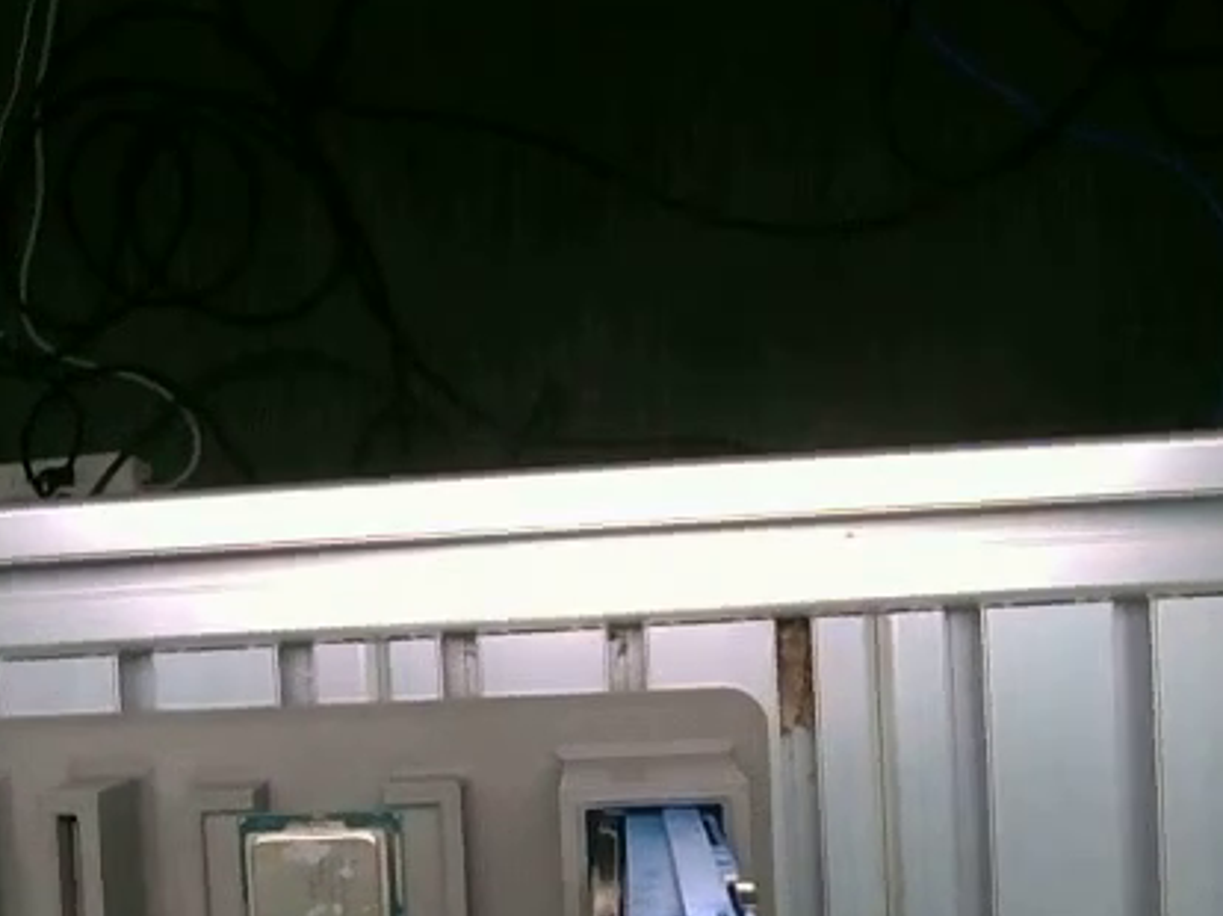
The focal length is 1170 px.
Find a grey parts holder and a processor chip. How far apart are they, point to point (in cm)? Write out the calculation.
Grey parts holder: pixel (84, 849), depth ~ 25.4 cm
Processor chip: pixel (320, 870), depth ~ 26.2 cm
Gap in the image plane ~ 5.0 cm
Depth gap = 26.2 - 25.4 = 0.8 cm
Total distance = sqrt(gap in the image plane**2 + depth gap**2) = sqrt(5.0**2 + 0.8**2) = 5.1 cm
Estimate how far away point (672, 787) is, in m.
0.234
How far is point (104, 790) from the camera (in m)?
0.258
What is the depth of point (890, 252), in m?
1.081
